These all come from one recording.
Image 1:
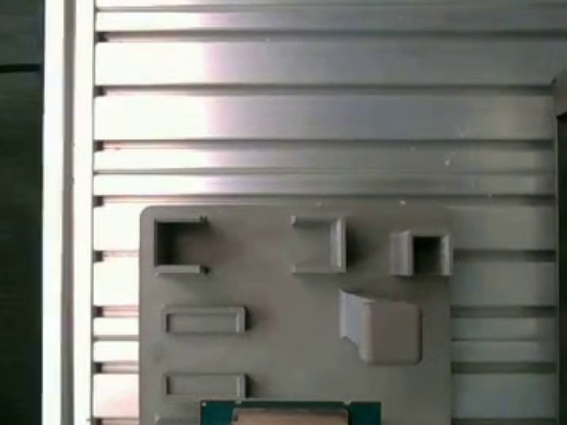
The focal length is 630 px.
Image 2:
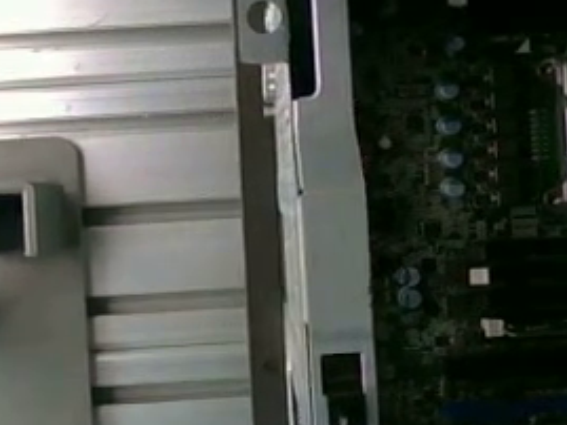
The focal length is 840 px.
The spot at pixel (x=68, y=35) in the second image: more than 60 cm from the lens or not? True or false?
False.
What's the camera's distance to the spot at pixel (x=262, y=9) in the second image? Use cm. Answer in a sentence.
The camera sees the spot at pixel (x=262, y=9) in the second image at a depth of 21.9 cm.
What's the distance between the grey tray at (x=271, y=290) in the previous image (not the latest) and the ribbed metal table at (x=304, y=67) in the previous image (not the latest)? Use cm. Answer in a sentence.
The 3D distance between the grey tray at (x=271, y=290) in the previous image (not the latest) and the ribbed metal table at (x=304, y=67) in the previous image (not the latest) comes to 16.2 cm.
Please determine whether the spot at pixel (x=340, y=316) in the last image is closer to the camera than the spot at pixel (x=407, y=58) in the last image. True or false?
True.
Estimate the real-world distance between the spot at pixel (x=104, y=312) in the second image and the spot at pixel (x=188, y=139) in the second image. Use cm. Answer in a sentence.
The distance from the spot at pixel (x=104, y=312) in the second image to the spot at pixel (x=188, y=139) in the second image is 8.5 cm.
